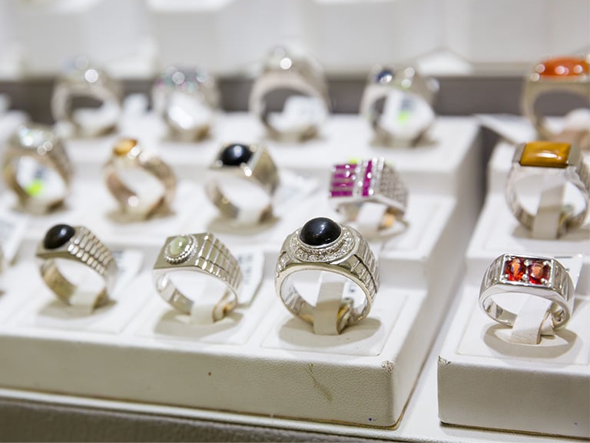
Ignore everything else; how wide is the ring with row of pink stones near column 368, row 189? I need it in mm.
22 mm
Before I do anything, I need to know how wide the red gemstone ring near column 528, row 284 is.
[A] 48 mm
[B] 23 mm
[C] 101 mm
B
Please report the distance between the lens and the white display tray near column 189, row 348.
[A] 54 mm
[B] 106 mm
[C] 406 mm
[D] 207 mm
C
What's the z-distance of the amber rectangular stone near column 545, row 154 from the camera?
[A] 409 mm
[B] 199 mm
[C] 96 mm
A
